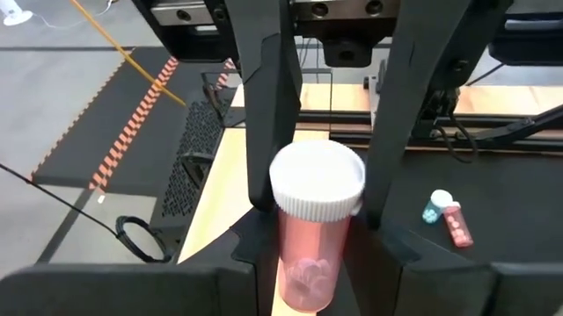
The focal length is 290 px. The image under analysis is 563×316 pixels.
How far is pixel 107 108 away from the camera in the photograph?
204.4cm

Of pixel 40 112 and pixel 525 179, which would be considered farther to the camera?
pixel 40 112

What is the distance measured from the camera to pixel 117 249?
55.02 inches

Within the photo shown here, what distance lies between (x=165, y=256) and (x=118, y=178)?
651mm

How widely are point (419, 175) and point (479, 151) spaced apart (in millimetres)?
127

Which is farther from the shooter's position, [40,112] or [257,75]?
[40,112]

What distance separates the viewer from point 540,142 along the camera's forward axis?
487 millimetres

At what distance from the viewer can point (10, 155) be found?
1860mm

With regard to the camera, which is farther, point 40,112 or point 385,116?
point 40,112

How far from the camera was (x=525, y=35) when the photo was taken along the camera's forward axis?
11.4 centimetres

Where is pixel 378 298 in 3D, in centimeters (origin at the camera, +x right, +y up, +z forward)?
(2.4, -3.5, 7.2)

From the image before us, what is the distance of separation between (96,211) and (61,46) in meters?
2.118

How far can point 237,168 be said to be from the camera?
482 millimetres

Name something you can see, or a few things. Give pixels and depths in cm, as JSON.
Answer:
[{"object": "bottle", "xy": [313, 223], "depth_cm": 7.6}]

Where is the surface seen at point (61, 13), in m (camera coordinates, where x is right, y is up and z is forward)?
(-2.494, 1.653, 3.157)

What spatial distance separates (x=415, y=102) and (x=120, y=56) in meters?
2.963

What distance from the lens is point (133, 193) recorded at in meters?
1.561

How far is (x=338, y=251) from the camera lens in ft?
0.290
